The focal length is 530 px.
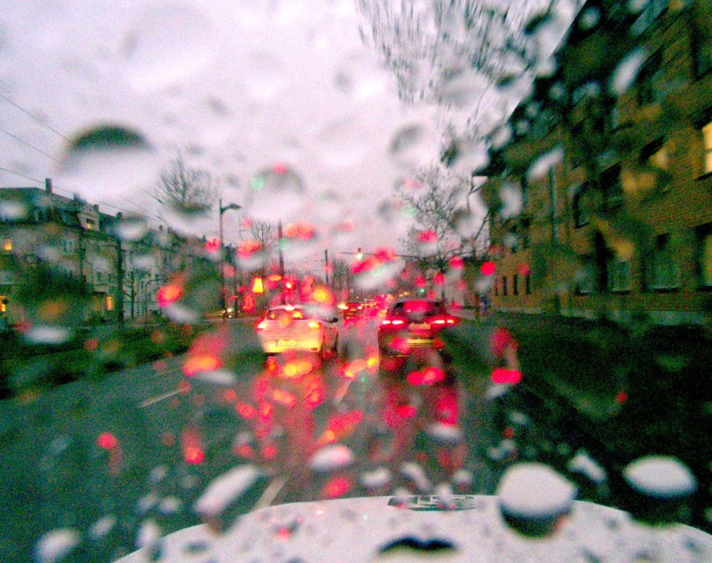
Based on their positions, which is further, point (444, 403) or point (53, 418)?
point (444, 403)

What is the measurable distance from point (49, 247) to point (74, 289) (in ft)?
21.1

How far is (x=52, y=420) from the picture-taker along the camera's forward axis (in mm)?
7624

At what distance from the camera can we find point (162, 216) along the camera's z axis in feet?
74.0

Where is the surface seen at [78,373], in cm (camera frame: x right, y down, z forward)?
(-594, 200, 1231)

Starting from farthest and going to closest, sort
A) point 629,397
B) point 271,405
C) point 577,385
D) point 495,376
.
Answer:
1. point 271,405
2. point 495,376
3. point 577,385
4. point 629,397

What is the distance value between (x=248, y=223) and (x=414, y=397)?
1068 inches

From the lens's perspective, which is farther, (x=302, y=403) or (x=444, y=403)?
(x=302, y=403)

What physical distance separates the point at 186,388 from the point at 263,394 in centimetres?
316

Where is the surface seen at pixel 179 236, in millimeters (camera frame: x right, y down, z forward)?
(-7034, -1783, 22657)

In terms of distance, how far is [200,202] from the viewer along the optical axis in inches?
900

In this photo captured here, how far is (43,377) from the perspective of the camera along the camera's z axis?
1118 centimetres

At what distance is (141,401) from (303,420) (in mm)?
4981

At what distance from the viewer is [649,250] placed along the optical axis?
1969cm

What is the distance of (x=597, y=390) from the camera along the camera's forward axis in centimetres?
699

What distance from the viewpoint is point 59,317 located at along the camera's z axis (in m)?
70.1

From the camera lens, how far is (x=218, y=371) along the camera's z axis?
42.2 ft

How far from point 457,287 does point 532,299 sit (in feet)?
87.0

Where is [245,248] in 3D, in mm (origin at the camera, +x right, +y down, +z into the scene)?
(-6951, -2115, 35679)

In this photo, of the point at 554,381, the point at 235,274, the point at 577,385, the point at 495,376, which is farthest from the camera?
the point at 235,274

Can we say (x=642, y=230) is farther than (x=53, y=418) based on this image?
Yes

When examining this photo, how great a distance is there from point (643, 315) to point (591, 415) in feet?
53.4

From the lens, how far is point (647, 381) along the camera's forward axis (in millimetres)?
7503
